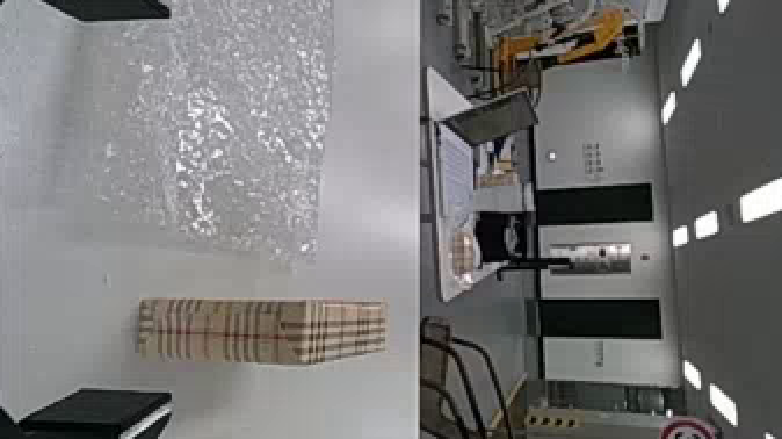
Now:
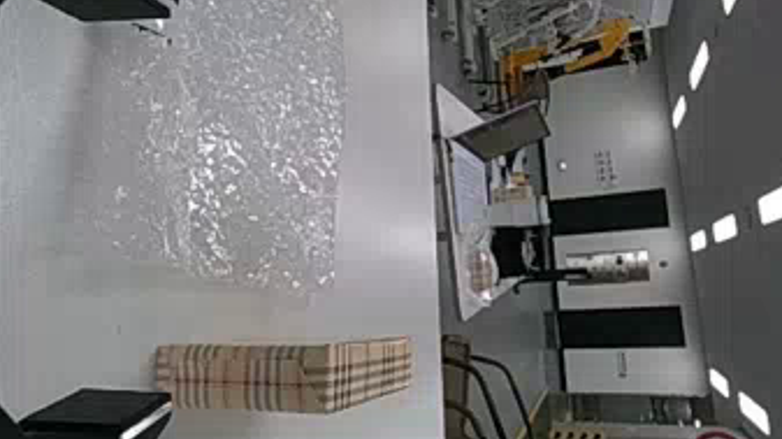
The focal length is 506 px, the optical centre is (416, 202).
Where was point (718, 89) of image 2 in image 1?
[707, 87]
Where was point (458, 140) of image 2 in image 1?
[446, 123]
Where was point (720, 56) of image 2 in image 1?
[711, 55]
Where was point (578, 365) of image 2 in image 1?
[557, 353]
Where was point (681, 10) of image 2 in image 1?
[676, 6]
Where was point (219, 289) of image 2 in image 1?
[203, 249]
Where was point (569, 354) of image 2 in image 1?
[548, 342]
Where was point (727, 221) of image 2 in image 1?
[709, 218]
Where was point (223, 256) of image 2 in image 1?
[209, 218]
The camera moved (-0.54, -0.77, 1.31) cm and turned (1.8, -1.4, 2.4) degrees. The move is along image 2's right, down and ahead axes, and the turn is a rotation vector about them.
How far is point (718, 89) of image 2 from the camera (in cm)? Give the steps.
In image 1: (707, 87)
Lens distortion: small
Corrected for the turn = (707, 87) rotated by (-1.8, 1.4, -2.4) degrees = (717, 90)
Parallax in x = 717 − 718 = -1 px, too small to triangulate
Depth ≈ 657.3 cm
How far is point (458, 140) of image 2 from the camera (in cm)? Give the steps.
In image 1: (446, 123)
Lens distortion: small
Corrected for the turn = (446, 123) rotated by (-1.8, 1.4, -2.4) degrees = (455, 138)
Parallax in x = 455 − 458 = -3 px, too small to triangulate
Depth ≈ 129.9 cm
